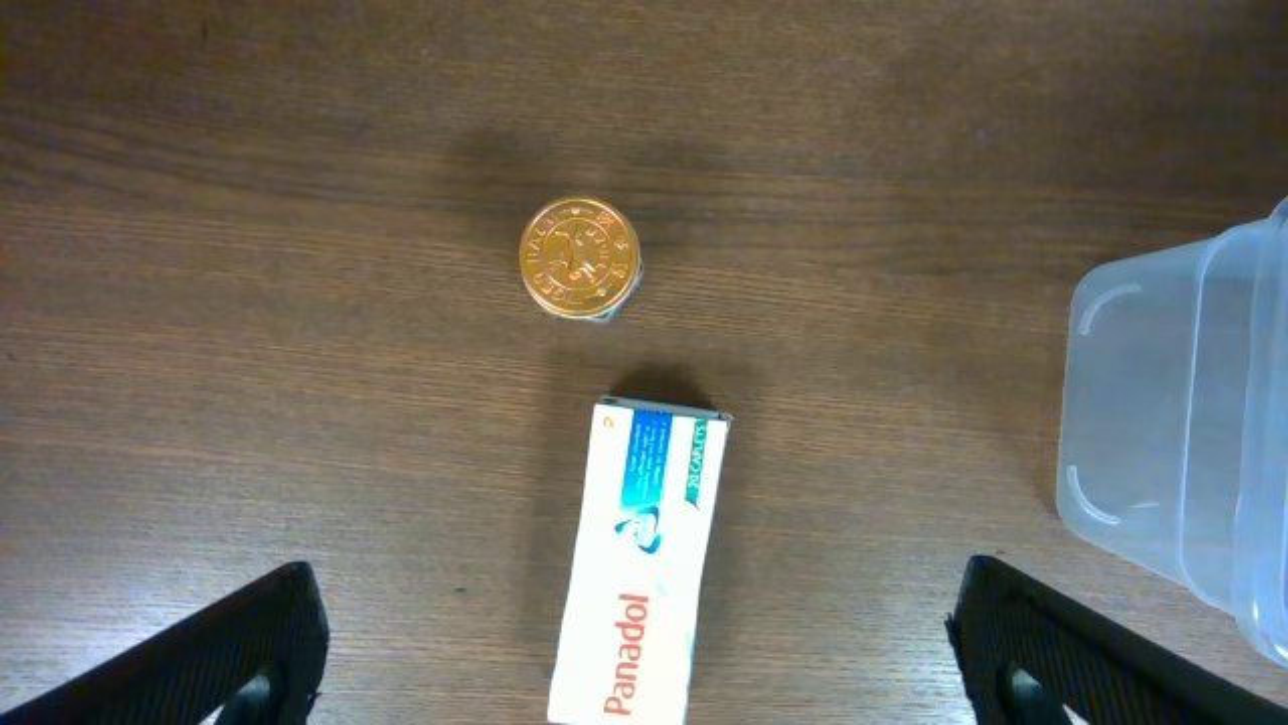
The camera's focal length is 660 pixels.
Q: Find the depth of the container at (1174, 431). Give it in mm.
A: 197mm.
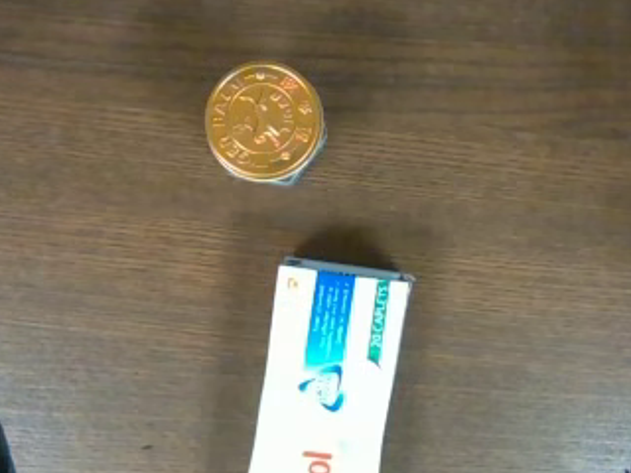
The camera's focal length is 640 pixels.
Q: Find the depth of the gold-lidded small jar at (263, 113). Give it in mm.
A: 213mm.
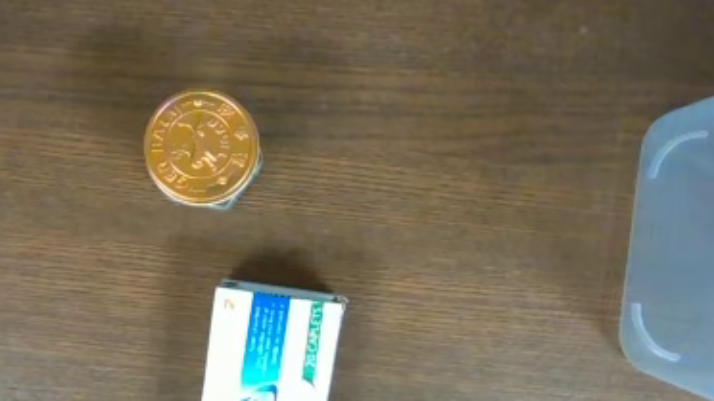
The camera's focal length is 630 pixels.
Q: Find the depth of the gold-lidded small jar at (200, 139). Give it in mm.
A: 213mm.
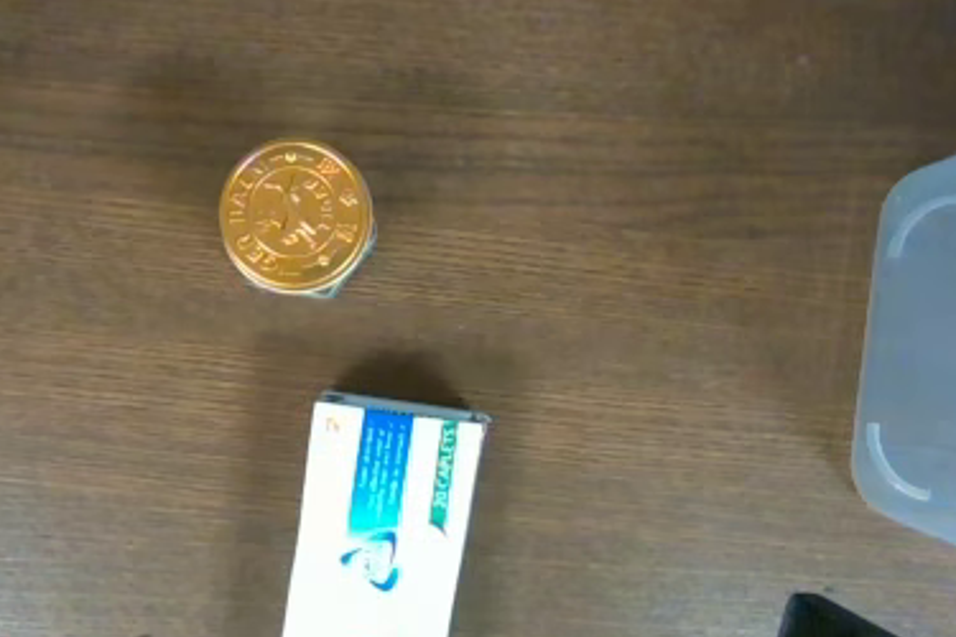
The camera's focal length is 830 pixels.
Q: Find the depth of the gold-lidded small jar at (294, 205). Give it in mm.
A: 213mm.
